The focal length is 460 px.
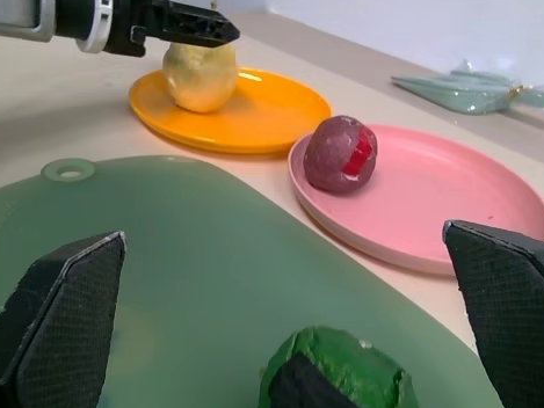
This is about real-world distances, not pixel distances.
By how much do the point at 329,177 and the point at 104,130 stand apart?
0.657 ft

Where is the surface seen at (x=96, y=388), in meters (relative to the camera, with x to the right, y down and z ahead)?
(-0.032, 0.033, 0.079)

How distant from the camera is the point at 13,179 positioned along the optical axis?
31.0 cm

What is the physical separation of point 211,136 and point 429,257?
21.6 cm

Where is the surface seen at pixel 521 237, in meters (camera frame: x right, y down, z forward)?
(0.044, 0.006, 0.084)

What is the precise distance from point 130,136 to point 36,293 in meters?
0.345

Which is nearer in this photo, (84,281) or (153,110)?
(84,281)

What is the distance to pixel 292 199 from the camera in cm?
34.5

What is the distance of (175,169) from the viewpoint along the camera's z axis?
35.3 centimetres

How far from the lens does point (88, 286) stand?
0.252ft

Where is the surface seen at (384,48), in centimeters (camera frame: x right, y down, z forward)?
(18.3, -25.4, 76.6)

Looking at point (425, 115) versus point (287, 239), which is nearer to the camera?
point (287, 239)

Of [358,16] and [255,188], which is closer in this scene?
[255,188]

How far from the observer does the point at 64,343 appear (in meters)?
0.066

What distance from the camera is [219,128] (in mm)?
425

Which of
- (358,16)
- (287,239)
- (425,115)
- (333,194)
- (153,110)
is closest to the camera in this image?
(287,239)

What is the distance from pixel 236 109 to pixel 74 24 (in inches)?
7.22

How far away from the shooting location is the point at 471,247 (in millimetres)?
92

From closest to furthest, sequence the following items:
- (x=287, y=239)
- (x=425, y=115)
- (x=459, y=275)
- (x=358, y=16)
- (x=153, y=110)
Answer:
(x=459, y=275) < (x=287, y=239) < (x=153, y=110) < (x=425, y=115) < (x=358, y=16)

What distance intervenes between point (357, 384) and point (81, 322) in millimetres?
108

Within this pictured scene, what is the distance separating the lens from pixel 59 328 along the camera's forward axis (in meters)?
0.065

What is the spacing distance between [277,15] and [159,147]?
2.007 ft

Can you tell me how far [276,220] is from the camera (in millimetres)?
316
